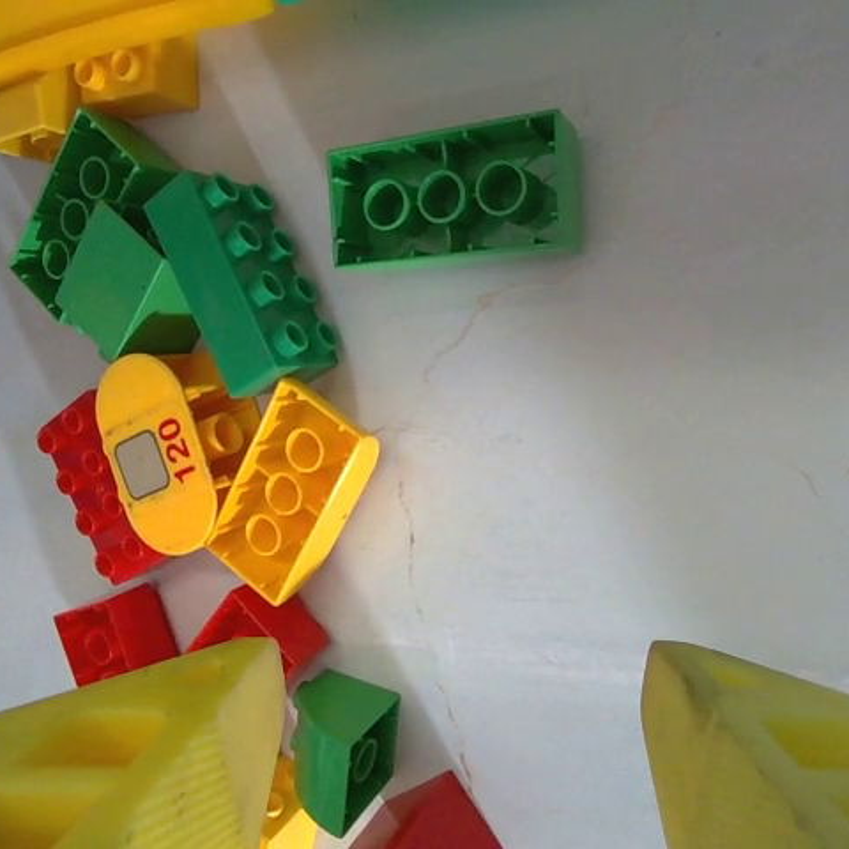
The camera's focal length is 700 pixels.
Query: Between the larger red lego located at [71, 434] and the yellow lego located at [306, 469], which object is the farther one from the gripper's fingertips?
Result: The larger red lego.
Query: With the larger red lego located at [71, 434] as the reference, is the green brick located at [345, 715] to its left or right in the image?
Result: Right.
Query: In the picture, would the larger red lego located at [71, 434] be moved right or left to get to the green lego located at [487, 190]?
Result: Right.
